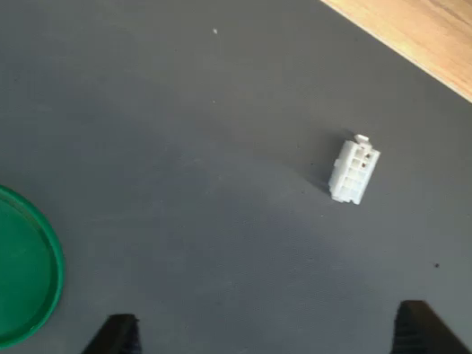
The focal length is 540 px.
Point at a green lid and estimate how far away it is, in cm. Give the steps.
Pixel: (6, 249)
Opposite edges: (7, 189), (7, 345)
Size in pixels = 345 - 189 = 156 px
Actual size ≈ 7.9 cm
Distance = focal length · actual size / size in pixels = 540 · 7.9 / 156 = 27.3 cm
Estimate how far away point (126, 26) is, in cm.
24.5
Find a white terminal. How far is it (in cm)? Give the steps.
Pixel: (355, 163)
Opposite edges: (339, 202), (366, 137)
Size in pixels = √((366 - 339)² + (202 - 137)²) = 70 px
Actual size ≈ 3.2 cm
Distance = focal length · actual size / size in pixels = 540 · 3.2 / 70 = 24.7 cm
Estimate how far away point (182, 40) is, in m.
0.246
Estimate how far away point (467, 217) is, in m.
0.263
